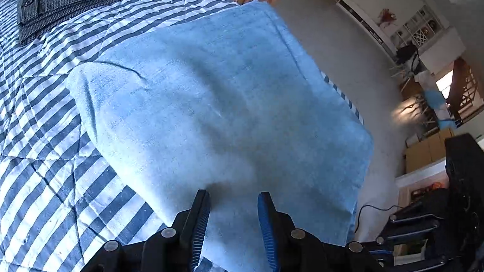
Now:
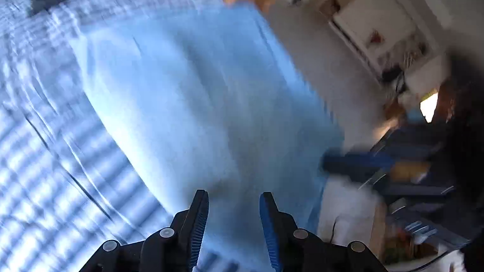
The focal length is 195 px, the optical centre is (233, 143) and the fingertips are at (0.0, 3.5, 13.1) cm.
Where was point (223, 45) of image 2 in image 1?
[237, 56]
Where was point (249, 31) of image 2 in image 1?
[264, 36]
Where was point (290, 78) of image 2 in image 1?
[314, 80]
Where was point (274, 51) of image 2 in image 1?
[296, 54]
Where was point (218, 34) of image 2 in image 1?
[231, 44]
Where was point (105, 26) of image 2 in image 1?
[103, 49]
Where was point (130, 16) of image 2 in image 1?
[129, 33]
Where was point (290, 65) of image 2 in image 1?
[313, 66]
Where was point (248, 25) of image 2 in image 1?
[262, 27]
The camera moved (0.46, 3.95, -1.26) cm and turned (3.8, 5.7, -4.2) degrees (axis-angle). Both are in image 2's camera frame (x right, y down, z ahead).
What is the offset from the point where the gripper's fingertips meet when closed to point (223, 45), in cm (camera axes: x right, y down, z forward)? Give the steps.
Same point in image 1: (237, 56)
Lens distortion: too large to triangulate
Depth ~ 19.3 cm
Right of the camera ~ -1.1 cm
Down from the camera ~ -10.6 cm
From the fingertips = (right, down, depth) - fingertips = (-1.1, -10.6, 19.3) - (0.0, 3.5, 13.1) = (-1.1, -14.1, 6.2) cm
Is that point where the fingertips would close? no
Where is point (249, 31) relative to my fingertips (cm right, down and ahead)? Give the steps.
Same point in image 1: (264, 36)
Lens distortion: too large to triangulate
Depth ~ 21.6 cm
Right of the camera ~ 2.0 cm
Down from the camera ~ -14.1 cm
From the fingertips = (right, down, depth) - fingertips = (2.0, -14.1, 21.6) - (0.0, 3.5, 13.1) = (2.0, -17.6, 8.5) cm
Is that point where the fingertips would close? no
